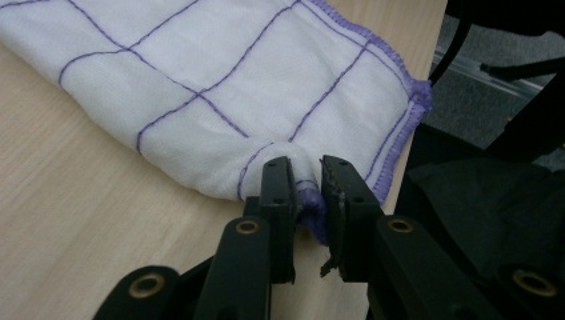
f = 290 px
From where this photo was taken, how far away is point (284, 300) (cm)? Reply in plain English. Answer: That's 10.5 centimeters.
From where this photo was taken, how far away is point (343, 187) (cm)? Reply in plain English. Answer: That's 8.2 centimeters.
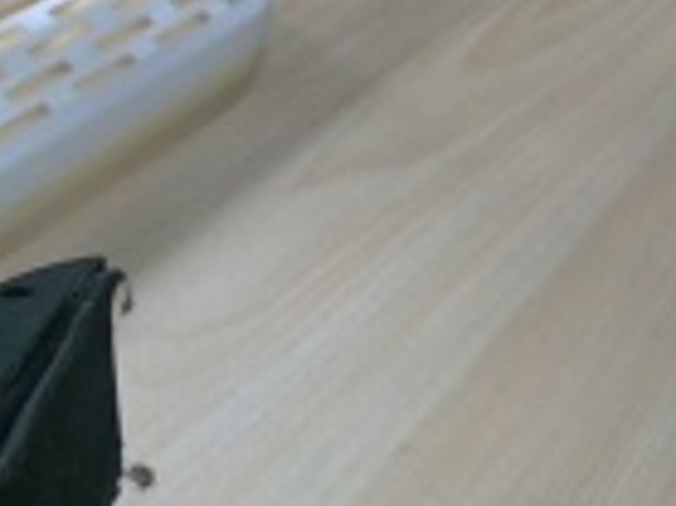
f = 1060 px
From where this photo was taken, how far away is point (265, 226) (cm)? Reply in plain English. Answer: That's 28.5 centimeters.
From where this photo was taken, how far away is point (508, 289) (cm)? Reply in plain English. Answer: That's 28.9 centimeters.
